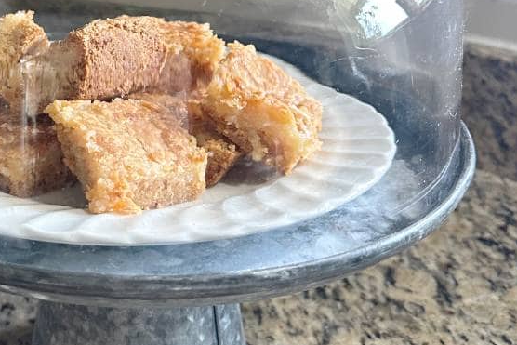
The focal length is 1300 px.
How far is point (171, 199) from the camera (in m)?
0.565
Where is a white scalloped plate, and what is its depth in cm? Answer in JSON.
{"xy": [65, 218], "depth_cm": 54.5}
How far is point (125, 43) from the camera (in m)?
0.607
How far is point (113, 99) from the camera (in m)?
0.603
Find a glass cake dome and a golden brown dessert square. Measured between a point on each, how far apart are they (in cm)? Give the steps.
Glass cake dome: at (99, 46), depth ≈ 60.1 cm
Golden brown dessert square: at (122, 59), depth ≈ 60.4 cm
Gap in the image plane ≈ 1.2 cm
Depth gap = 60.4 - 60.1 = 0.3 cm
Distance = sqrt(gap in the image plane^2 + depth gap^2) = sqrt(1.2^2 + 0.3^2) = 1.2 cm
